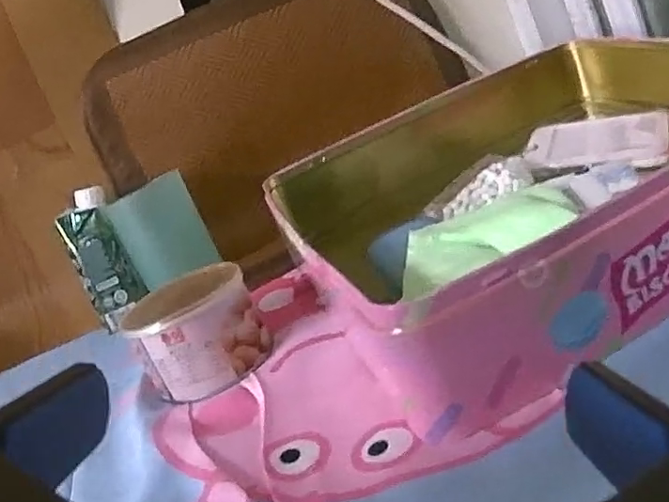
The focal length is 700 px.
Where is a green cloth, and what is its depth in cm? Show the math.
Pixel: (443, 249)
Opposite edges: (405, 271), (563, 191)
Size in the image = sqrt((563 - 405)**2 + (271 - 191)**2) = 177 px
True size ~ 9.3 cm
Depth = focal length * true size / size in the image = 700 * 9.3 / 177 = 36.8 cm
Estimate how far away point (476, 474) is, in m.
0.25
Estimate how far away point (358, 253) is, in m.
0.50
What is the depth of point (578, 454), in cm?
23.7
